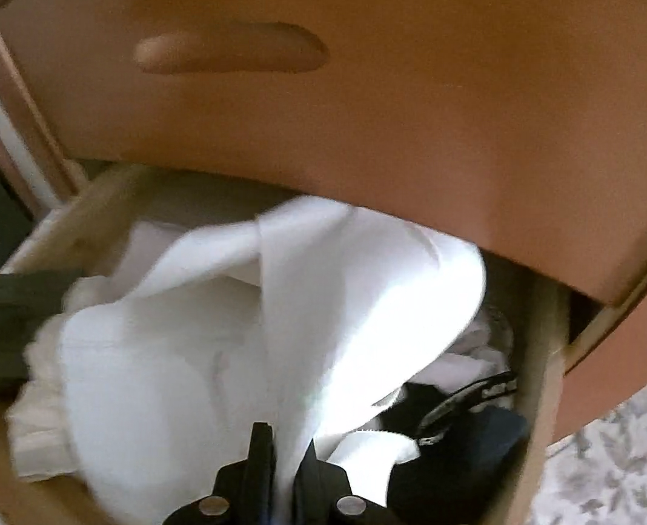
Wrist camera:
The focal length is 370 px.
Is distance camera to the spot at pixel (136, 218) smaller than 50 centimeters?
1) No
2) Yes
2) Yes
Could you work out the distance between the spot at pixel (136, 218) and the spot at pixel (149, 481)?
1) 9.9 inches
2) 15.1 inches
1) 9.9 inches
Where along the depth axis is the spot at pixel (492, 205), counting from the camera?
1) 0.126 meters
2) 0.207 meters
1) 0.126 meters
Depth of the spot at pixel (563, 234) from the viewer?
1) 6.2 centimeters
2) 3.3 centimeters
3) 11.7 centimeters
3) 11.7 centimeters
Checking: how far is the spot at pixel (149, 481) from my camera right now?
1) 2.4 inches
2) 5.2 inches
2) 5.2 inches
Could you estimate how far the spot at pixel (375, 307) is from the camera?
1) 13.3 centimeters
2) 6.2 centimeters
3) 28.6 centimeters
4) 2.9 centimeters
1) 13.3 centimeters
